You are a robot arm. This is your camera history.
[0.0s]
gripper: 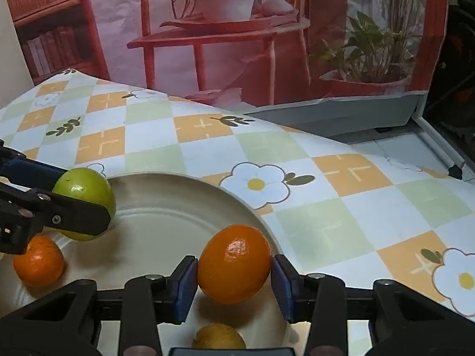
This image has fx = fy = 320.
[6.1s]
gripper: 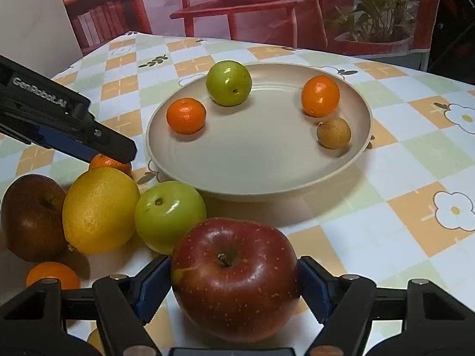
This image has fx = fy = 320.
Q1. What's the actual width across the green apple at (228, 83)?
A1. approx. 0.05m

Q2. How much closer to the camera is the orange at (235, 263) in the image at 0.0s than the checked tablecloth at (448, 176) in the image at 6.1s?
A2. 0.08m

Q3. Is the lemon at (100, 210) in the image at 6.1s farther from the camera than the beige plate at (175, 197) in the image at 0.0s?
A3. no

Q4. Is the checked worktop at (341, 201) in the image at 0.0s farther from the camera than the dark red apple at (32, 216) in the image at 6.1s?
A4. yes

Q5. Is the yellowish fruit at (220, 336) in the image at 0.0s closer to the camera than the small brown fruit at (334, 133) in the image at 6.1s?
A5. yes

